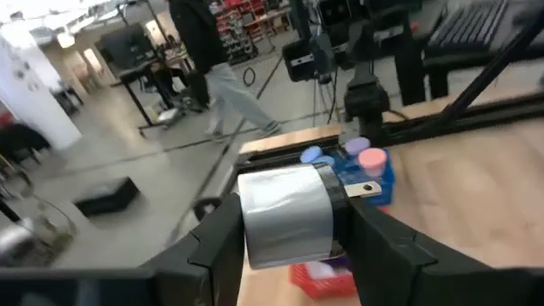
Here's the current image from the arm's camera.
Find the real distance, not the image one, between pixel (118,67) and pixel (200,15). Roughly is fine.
From pixel (118,67) to pixel (200,15) it is 1.8 metres.
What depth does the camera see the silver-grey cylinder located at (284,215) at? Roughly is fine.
The silver-grey cylinder located at (284,215) appears at a camera distance of 0.1 metres.
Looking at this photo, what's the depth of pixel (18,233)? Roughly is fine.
Pixel (18,233) sits 2.5 metres from the camera.
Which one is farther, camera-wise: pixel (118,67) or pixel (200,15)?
Given pixel (118,67) and pixel (200,15), the farther one from the lens is pixel (118,67).
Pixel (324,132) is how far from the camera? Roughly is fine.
The z-distance from the camera to pixel (324,132) is 0.8 metres.
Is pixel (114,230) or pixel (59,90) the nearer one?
For pixel (114,230) versus pixel (59,90), closer to the camera is pixel (114,230).
